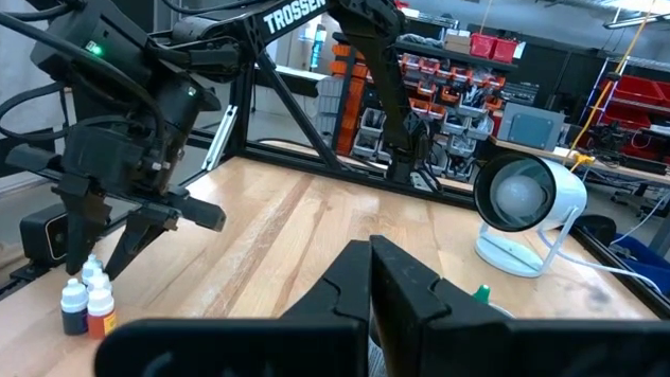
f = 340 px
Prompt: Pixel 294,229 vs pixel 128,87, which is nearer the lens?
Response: The closer one is pixel 128,87.

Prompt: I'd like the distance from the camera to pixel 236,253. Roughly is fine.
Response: Maybe 0.42m.

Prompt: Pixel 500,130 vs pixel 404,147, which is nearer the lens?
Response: I'd say pixel 404,147.

